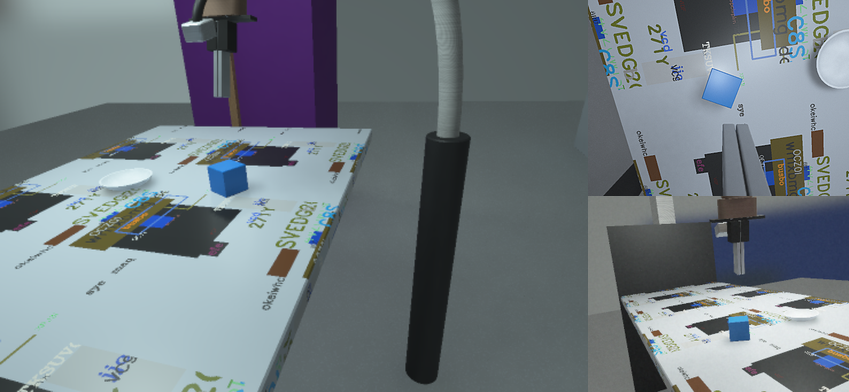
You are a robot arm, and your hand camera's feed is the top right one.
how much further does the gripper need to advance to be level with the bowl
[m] The bowl: 0.163 metres.
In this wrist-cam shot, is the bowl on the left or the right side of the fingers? It's right for the bowl.
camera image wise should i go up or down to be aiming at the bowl Nudge it up.
